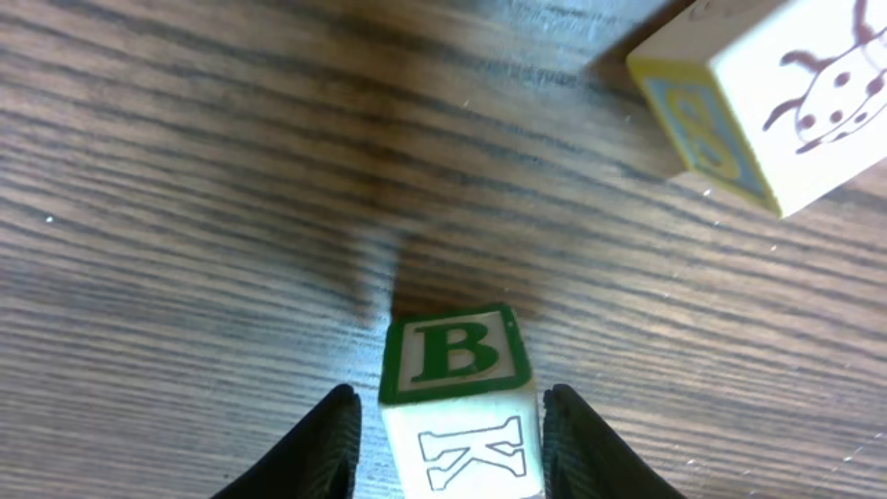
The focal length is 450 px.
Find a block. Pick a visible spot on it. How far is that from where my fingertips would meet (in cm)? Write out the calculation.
Where the fingertips would meet: pixel (440, 409), depth ≈ 9.5 cm
Block: pixel (458, 390), depth ≈ 8.3 cm
Ahead = object depth − fingertip depth = 8.3 − 9.5 = -1.2 cm
Right of the fingertips ≈ 0.3 cm
Down from the fingertips ≈ -0.8 cm
Total distance = √(ahead² + right² + down²) = √((-1.2)² + 0.3² + (-0.8)²) = 1.5 cm
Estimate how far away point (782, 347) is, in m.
0.116
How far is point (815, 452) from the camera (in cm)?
13.3
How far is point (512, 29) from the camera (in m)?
0.085
